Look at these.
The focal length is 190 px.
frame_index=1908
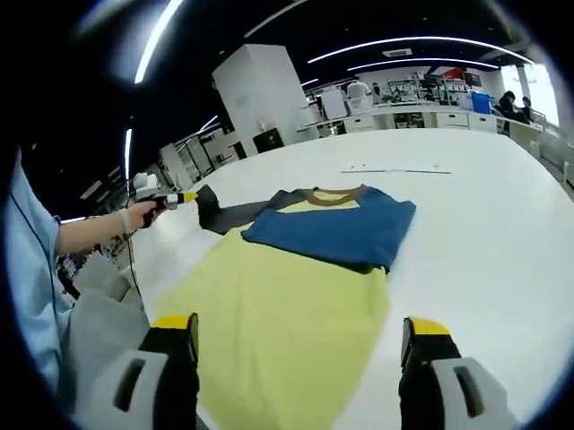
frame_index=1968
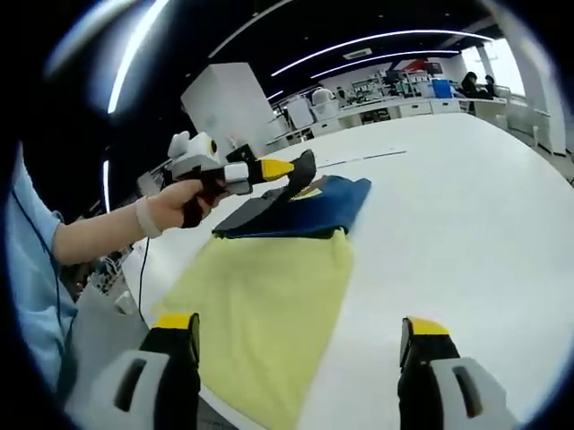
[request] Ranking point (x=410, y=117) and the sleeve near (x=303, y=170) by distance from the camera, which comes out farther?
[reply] point (x=410, y=117)
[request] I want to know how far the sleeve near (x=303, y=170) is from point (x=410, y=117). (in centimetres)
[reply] 87.0cm
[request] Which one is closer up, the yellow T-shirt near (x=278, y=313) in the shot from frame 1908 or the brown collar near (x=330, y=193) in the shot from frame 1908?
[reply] the yellow T-shirt
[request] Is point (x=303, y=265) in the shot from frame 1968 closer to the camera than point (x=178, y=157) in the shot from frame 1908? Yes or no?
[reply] yes
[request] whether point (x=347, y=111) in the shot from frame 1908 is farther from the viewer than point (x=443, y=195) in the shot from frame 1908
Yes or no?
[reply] yes
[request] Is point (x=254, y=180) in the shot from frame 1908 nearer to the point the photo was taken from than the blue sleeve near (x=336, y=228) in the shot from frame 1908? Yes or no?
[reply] no
